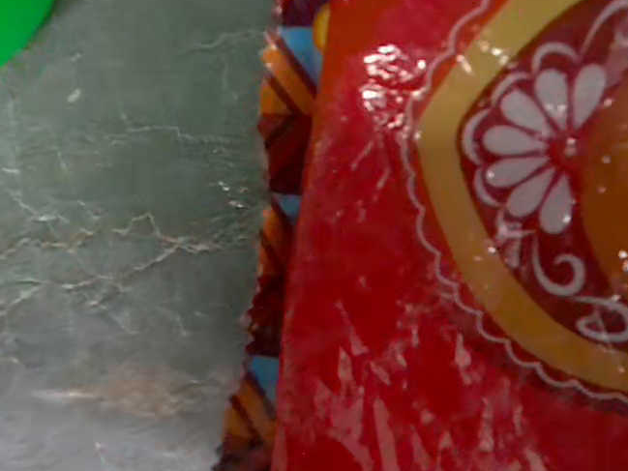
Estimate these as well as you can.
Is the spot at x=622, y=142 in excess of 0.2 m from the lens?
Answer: no
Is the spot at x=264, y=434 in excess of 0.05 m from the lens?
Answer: yes
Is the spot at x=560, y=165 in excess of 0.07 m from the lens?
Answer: yes
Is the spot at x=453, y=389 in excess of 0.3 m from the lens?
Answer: no
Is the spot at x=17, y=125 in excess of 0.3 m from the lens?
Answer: no
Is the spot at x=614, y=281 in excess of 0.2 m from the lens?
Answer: no
